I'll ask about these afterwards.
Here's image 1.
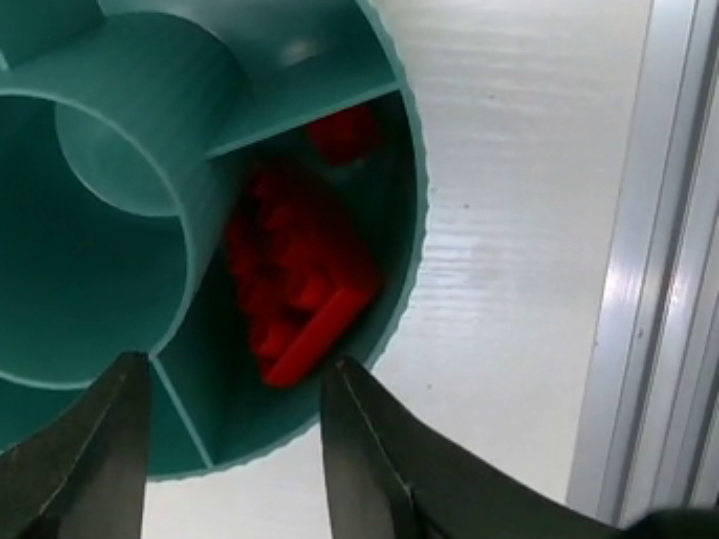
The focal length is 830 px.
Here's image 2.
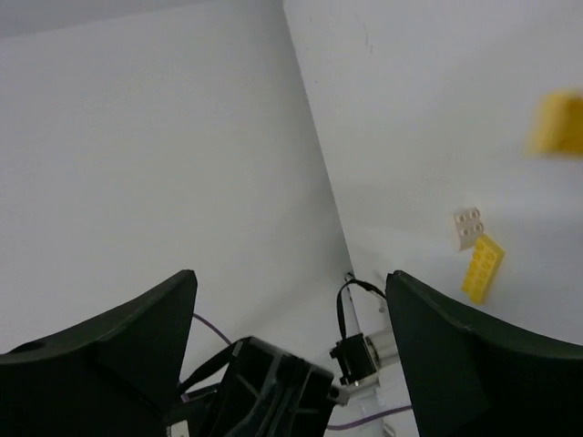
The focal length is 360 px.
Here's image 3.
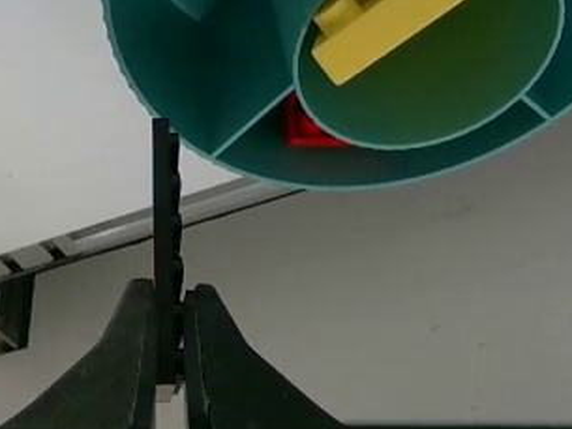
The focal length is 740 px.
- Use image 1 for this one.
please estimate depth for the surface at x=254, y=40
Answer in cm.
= 22.6
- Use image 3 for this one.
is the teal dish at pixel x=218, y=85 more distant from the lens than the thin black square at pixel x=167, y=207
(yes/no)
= yes
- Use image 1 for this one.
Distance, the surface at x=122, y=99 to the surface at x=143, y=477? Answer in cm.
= 6.8
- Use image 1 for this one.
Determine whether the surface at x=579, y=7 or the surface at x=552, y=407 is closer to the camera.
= surface at x=579, y=7
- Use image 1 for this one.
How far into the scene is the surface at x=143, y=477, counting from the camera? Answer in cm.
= 13.4
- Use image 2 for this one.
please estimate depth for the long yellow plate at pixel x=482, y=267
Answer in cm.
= 40.6
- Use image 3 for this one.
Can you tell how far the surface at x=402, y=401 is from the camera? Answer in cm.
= 36.0
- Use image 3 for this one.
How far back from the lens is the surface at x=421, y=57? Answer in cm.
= 20.6
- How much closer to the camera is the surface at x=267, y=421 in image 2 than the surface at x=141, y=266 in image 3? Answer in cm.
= 28.9
